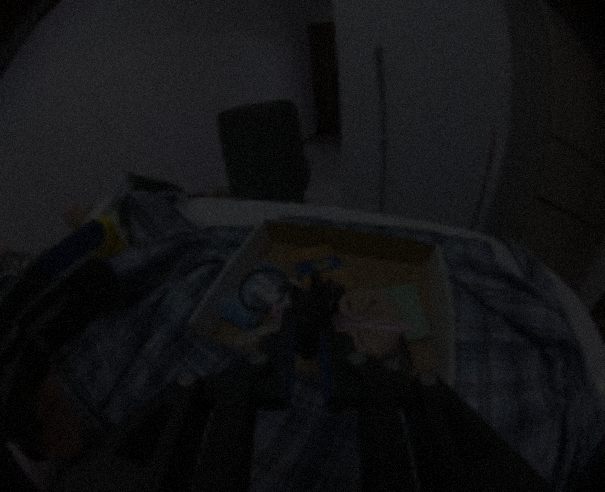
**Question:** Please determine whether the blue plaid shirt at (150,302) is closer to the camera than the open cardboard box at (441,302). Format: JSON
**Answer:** {"answer": false}

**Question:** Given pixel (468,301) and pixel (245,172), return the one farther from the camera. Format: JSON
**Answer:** {"answer": "pixel (245,172)"}

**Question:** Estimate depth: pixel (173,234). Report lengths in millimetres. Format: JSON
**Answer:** {"answer_mm": 306}

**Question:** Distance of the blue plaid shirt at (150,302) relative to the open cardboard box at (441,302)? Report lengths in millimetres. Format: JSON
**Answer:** {"answer_mm": 337}

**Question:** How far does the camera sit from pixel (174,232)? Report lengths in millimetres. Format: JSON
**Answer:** {"answer_mm": 307}

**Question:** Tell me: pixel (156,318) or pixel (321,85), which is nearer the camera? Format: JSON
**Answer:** {"answer": "pixel (156,318)"}

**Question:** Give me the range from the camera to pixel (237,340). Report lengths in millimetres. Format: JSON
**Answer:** {"answer_mm": 215}

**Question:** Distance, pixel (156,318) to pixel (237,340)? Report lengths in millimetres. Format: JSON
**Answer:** {"answer_mm": 119}

